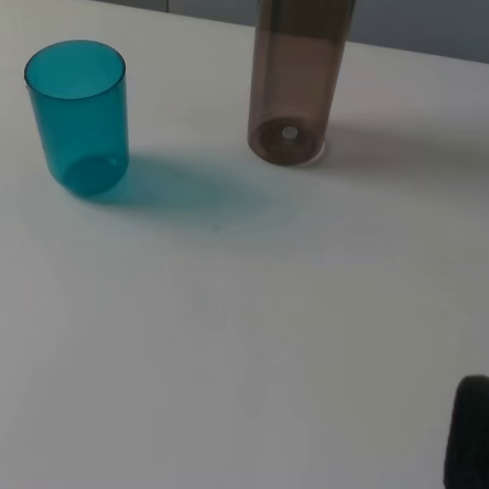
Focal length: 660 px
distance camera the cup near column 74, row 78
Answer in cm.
49.2 cm
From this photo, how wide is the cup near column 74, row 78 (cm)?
6.4 cm
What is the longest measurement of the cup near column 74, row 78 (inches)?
4.4 in
